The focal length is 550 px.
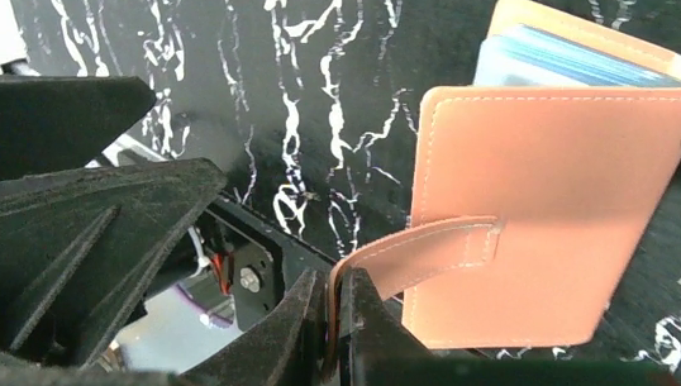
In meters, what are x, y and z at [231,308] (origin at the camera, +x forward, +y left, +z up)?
(0.453, 0.090, -0.095)

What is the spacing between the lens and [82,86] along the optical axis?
233 millimetres

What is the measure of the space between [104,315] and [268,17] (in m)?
0.170

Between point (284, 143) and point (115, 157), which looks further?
point (115, 157)

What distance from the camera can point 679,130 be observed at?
15.1 centimetres

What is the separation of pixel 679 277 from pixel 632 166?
2.24 inches

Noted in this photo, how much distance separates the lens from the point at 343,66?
0.258 metres

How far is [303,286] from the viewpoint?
0.125 m

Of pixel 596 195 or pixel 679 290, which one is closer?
pixel 596 195

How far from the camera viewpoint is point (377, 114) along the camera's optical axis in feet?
0.834

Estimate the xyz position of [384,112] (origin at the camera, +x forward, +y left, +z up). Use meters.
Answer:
(0.251, -0.020, 0.037)

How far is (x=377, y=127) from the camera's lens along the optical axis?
0.257 m

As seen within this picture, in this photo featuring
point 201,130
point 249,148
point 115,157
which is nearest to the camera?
point 249,148

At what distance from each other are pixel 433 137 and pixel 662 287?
4.35 inches

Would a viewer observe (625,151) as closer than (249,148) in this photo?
Yes

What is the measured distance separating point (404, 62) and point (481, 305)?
0.107m

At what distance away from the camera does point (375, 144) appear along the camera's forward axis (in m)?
0.263

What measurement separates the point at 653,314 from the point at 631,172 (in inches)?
2.77

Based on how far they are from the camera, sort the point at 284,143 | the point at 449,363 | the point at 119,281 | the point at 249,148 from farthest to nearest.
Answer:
1. the point at 249,148
2. the point at 284,143
3. the point at 119,281
4. the point at 449,363

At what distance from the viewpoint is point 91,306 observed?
0.174 m

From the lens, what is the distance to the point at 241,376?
0.245ft

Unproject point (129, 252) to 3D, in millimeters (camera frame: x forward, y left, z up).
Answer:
(175, 66, -19)
